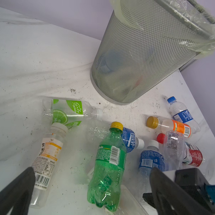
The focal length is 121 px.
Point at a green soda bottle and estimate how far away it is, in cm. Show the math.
Location: (108, 167)
Edge pixels: (94, 163), (124, 168)
Size in the image = √((124 - 94)² + (168 - 163)²) = 30 px
Actual size ≈ 5.8 cm
Depth = focal length × actual size / size in the image = 121 × 5.8 / 30 = 23.4 cm
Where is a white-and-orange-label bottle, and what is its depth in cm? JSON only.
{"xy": [45, 159], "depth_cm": 23.0}
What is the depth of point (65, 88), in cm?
39.2
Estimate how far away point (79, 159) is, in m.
0.308
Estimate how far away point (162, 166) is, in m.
0.314
